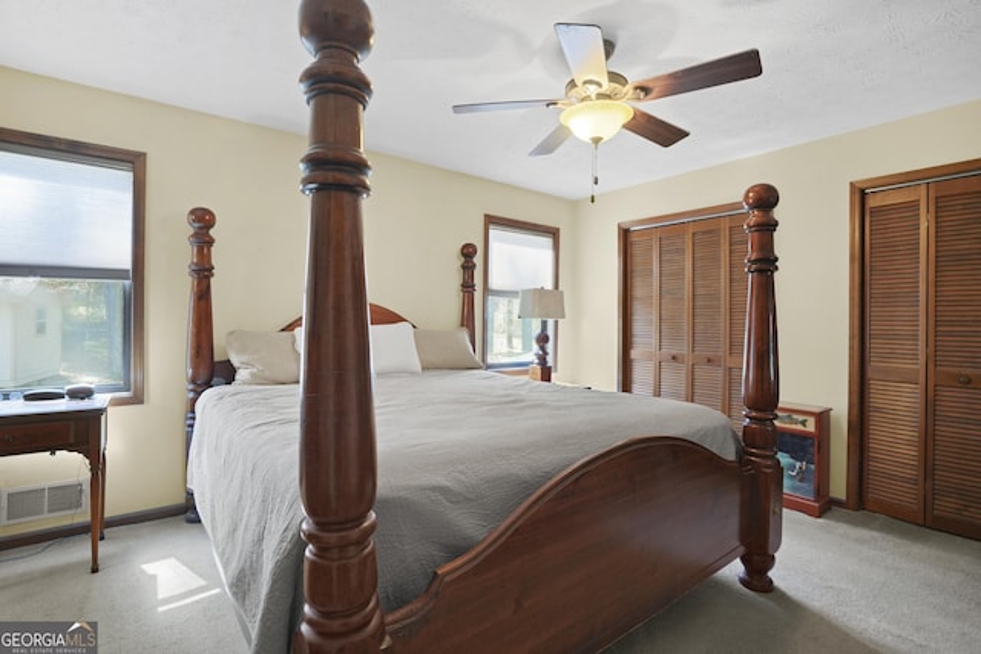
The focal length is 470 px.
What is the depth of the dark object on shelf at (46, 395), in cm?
233.6
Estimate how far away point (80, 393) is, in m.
2.37
